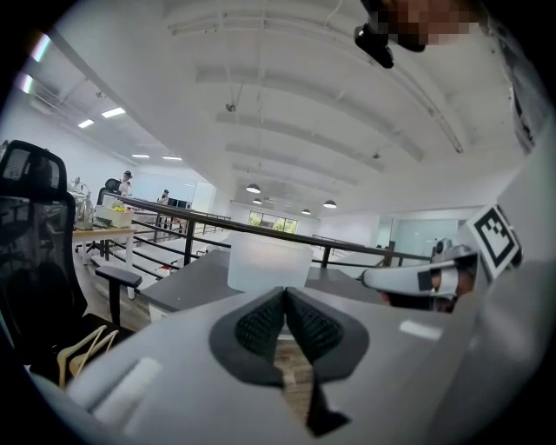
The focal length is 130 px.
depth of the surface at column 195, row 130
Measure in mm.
2587
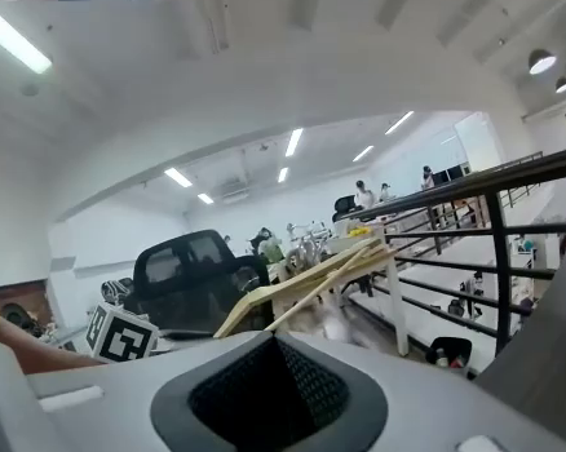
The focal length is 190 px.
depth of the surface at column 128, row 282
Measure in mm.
2955
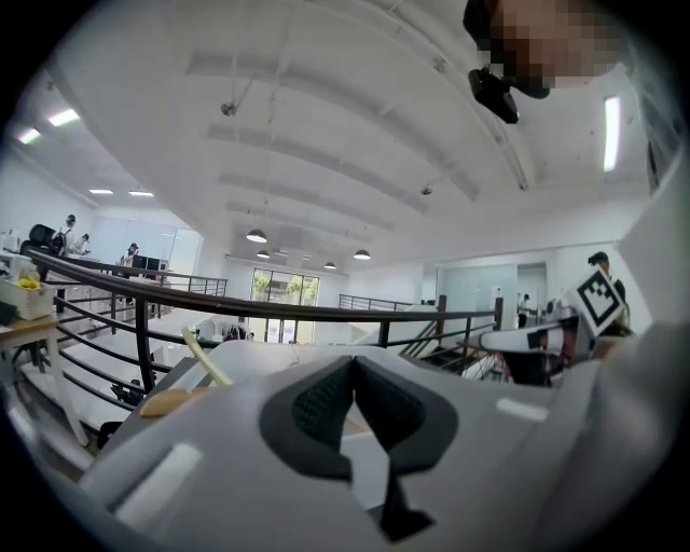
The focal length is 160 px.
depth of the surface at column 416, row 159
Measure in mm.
2755
